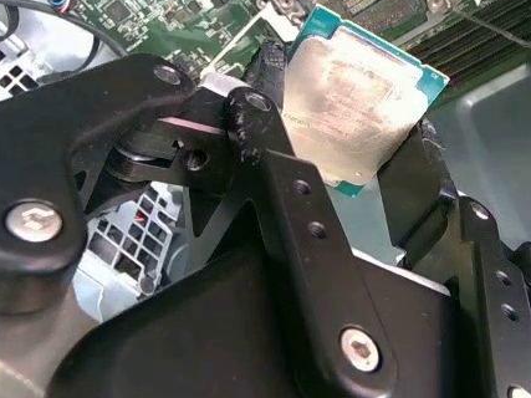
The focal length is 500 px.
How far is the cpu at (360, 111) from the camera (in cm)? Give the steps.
Real size ≈ 4.2 cm
Edge pixels: (288, 64), (404, 141)
Size in pixels = sqrt((404 - 288)^2 + (141 - 64)^2) = 139 px
Distance from the camera = focal length * real size / size in pixels = 500 * 4.2 / 139 = 15.1 cm
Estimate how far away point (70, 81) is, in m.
0.087
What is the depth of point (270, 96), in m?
0.124
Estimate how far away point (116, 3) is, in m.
0.284
